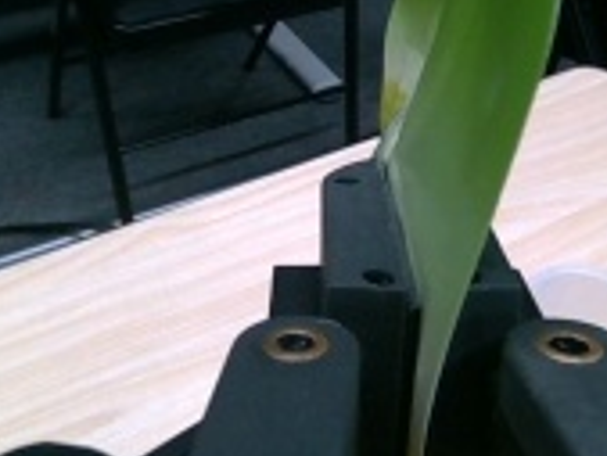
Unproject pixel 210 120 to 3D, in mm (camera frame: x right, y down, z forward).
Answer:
(-185, -215, 1568)

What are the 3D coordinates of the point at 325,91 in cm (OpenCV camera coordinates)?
(4.6, -28.2, 161.1)

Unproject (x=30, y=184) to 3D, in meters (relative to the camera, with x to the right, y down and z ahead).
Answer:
(-0.492, -0.078, 1.428)

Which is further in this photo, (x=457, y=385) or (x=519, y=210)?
(x=519, y=210)

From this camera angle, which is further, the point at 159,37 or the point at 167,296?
the point at 159,37

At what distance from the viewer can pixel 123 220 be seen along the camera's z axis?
1295 mm

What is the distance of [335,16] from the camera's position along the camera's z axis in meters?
1.861

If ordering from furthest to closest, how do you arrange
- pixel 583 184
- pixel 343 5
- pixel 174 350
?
pixel 343 5, pixel 583 184, pixel 174 350

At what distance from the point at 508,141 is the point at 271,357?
30 millimetres

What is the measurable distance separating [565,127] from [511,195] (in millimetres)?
92

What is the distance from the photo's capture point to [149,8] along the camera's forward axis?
1.072 meters

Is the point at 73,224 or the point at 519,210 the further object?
the point at 73,224

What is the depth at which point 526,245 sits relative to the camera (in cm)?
45.7

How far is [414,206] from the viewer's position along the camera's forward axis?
9.4cm

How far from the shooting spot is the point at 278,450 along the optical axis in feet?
0.204

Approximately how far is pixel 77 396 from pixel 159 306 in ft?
0.212

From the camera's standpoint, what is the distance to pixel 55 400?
36.9cm

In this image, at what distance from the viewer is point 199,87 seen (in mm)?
1648

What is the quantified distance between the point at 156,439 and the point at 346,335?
0.982ft

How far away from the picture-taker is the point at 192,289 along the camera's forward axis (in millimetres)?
424

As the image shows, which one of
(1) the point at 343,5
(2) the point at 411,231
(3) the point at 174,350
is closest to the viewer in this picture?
(2) the point at 411,231

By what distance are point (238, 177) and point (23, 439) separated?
1111 millimetres

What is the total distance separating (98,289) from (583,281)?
0.247m
